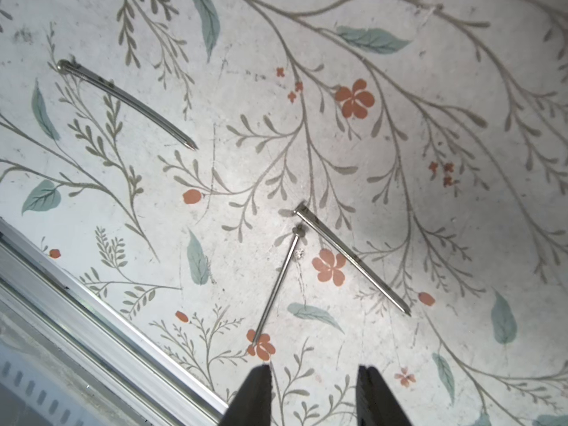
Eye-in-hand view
Operator: The thin grey metal nail at pixel (68, 67) on the left side of the tool? (Y/N)
Robot: Y
Operator: how far do I still have to push forward to be even with the thin grey metal nail at pixel (68, 67)
Measure in millimetres. A rough figure will do.
Robot: 93
Operator: To aim straight at the thin grey metal nail at pixel (68, 67), how far up or down in the tool frame should the gripper travel in millimetres? A rough figure will do. Count up as positive.
Robot: +85
